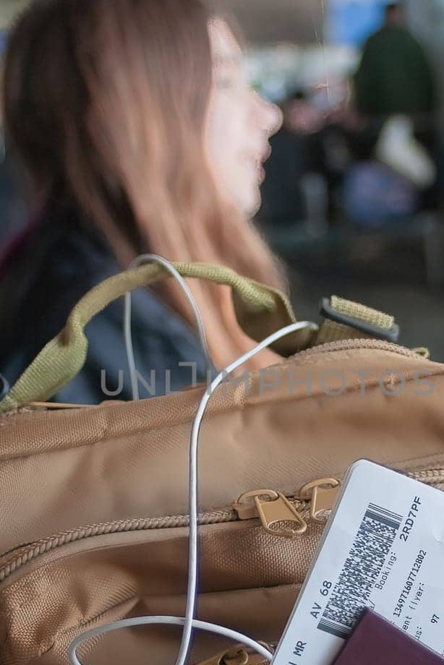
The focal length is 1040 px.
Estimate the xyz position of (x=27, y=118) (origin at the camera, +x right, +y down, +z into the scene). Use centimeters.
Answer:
(-23, -25, 125)

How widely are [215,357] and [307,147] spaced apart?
15.3 ft

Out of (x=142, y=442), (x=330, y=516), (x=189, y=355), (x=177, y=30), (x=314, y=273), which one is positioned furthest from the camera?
(x=314, y=273)

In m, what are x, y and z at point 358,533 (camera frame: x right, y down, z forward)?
(0.07, 0.10, 0.53)

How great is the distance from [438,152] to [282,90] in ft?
21.7

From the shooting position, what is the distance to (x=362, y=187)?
18.1 ft

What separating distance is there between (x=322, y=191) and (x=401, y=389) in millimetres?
4974

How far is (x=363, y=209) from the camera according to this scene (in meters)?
5.50

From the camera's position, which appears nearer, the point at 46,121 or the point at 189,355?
the point at 189,355

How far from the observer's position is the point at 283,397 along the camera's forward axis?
662 millimetres

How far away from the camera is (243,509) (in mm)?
607

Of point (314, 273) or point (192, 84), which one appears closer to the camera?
point (192, 84)

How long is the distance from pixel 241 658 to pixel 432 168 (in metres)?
4.90

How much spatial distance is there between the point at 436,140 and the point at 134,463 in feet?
17.3

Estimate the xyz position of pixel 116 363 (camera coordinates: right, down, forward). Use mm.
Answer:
(-100, 29, 983)

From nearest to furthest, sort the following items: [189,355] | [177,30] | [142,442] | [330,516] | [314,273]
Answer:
[330,516], [142,442], [189,355], [177,30], [314,273]

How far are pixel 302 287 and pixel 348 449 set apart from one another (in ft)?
12.1

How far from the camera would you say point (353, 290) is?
4.52 meters

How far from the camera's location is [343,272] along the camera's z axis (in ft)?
16.3

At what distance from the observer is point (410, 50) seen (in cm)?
583

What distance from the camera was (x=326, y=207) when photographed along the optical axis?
558 centimetres

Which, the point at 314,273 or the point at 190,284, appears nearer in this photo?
the point at 190,284

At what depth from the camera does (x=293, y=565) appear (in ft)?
1.99
